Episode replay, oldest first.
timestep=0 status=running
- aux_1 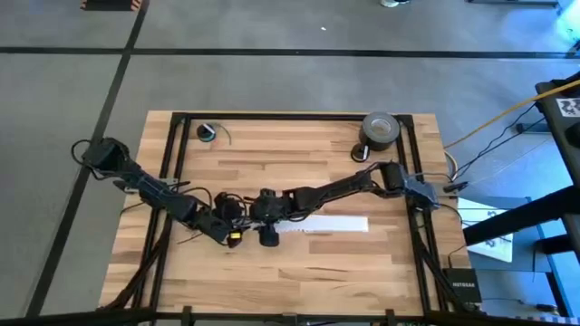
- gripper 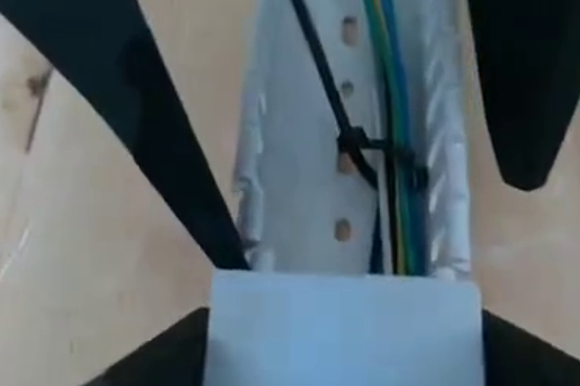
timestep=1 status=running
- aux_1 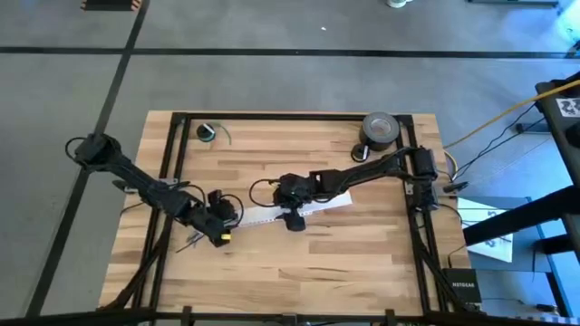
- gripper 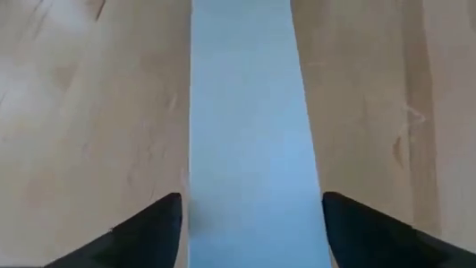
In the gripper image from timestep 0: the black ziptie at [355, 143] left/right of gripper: Right
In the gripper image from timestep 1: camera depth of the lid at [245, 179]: 4.4 in
